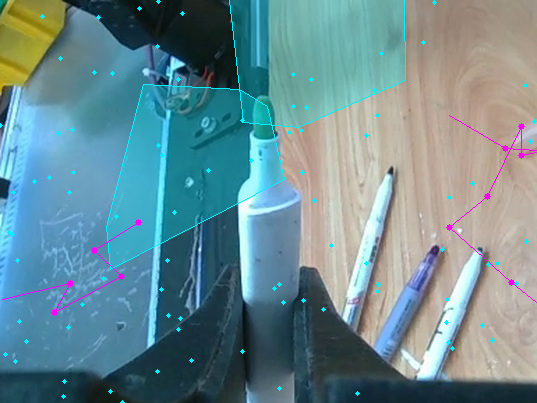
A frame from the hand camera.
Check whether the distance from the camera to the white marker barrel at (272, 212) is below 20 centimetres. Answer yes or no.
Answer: yes
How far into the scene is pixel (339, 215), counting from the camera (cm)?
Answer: Somewhere near 34.2 centimetres.
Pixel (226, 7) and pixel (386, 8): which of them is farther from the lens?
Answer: That would be pixel (226, 7).
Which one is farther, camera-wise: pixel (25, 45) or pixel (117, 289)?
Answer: Pixel (25, 45), it's more distant.
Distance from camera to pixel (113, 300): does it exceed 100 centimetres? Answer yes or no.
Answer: no
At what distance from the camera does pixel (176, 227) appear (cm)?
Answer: Pixel (176, 227) sits about 46.3 centimetres away.
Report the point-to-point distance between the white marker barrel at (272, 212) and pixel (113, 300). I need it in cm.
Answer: Close to 42.8 centimetres.
